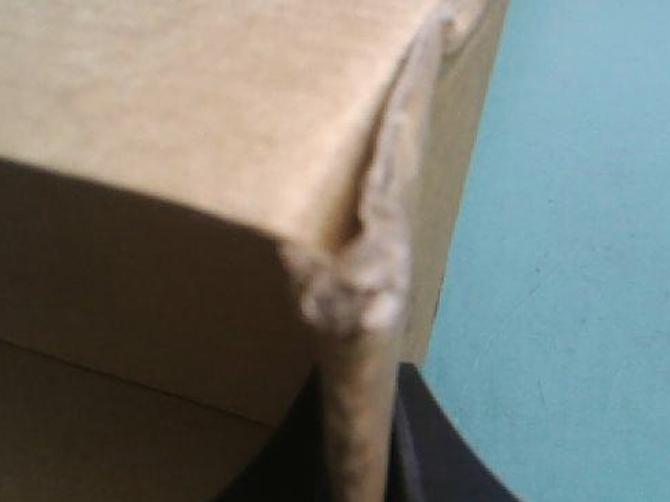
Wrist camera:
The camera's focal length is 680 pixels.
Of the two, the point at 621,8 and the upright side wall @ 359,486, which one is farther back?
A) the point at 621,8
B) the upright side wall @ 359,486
A

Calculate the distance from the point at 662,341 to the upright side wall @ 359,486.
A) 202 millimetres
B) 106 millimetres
A

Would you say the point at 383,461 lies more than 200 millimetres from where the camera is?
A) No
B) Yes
A

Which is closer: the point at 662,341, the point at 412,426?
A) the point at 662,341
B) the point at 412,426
B

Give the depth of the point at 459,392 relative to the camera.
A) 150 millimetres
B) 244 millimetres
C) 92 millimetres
B

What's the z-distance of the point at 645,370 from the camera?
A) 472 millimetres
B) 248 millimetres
B

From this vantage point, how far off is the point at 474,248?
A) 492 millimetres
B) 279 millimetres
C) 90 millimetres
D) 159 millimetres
B

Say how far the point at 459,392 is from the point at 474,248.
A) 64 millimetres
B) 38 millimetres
A

